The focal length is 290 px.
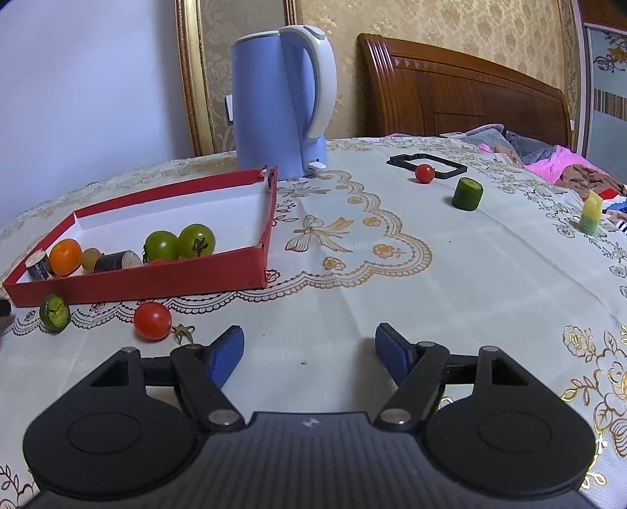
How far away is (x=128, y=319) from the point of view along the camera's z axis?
192mm

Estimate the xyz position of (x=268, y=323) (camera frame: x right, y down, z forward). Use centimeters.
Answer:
(-2.6, 4.0, 18.2)

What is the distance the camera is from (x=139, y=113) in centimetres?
79.0

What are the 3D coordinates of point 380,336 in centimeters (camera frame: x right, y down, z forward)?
(3.2, 3.4, 12.9)

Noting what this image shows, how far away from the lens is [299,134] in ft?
1.28

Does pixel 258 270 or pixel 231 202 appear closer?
pixel 258 270

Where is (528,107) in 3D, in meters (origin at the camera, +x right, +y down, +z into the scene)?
(1.259, -0.891, 1.163)

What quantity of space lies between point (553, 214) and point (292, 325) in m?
0.36

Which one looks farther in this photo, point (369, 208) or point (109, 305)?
point (369, 208)

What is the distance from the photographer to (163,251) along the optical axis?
228 millimetres

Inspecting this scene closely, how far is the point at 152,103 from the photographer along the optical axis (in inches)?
31.10

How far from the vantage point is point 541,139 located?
4.145 feet

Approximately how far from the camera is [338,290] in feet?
0.67

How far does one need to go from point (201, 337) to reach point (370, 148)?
51.1cm

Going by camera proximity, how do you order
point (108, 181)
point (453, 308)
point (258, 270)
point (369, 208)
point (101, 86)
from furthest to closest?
point (101, 86), point (108, 181), point (369, 208), point (258, 270), point (453, 308)

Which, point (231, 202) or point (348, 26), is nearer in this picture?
point (231, 202)

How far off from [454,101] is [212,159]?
1036 mm

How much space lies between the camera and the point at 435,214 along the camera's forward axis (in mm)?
293

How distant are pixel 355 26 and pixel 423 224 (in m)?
1.02

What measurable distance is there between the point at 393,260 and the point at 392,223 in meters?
0.07

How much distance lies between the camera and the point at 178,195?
1.137 feet

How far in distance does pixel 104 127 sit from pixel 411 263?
1075 millimetres

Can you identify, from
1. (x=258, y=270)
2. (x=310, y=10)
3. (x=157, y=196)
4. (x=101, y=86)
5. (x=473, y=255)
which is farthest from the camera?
(x=310, y=10)
